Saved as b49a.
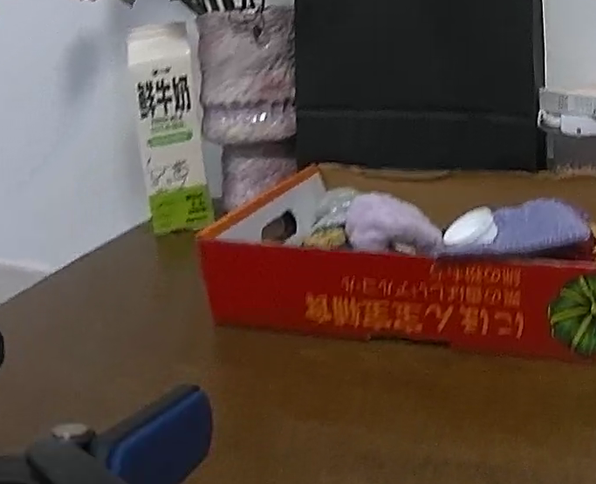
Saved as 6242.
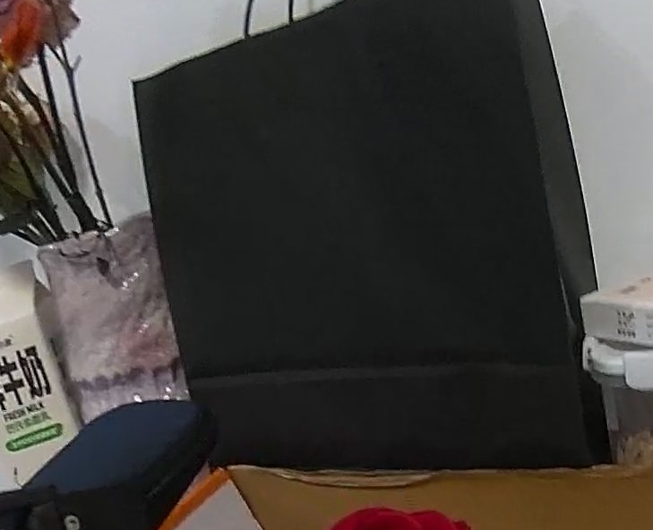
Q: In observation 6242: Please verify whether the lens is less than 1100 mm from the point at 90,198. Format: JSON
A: {"answer": true}
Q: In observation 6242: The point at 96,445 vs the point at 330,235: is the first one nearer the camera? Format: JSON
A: {"answer": true}
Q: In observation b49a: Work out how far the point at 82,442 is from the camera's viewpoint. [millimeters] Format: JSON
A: {"answer_mm": 94}
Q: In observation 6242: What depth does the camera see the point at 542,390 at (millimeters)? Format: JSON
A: {"answer_mm": 308}
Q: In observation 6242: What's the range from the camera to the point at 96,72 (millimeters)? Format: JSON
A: {"answer_mm": 557}
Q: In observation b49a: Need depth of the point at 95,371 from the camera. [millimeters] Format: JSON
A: {"answer_mm": 451}
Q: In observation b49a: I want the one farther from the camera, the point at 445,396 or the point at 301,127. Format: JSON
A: {"answer": "point at 301,127"}
